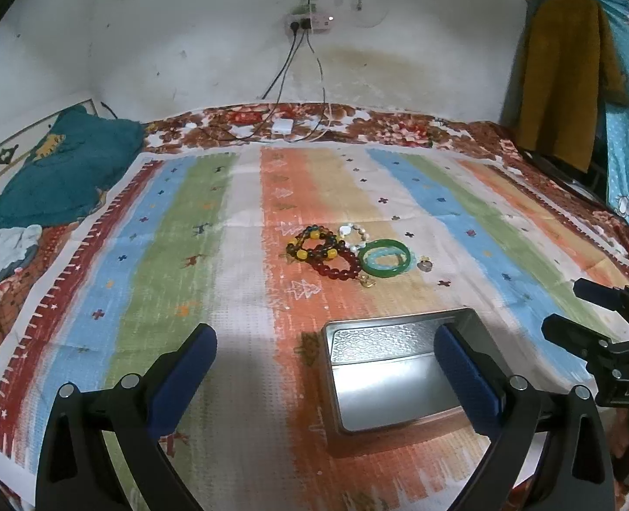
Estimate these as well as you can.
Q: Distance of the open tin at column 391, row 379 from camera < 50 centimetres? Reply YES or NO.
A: YES
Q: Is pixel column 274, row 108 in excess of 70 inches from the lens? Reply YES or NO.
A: NO
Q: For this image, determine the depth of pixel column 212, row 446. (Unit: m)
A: 0.162 metres
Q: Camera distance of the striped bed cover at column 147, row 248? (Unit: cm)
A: 36.0 centimetres
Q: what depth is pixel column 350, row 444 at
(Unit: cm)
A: 14.4 centimetres
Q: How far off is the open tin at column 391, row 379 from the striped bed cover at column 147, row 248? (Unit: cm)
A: 38.0 centimetres
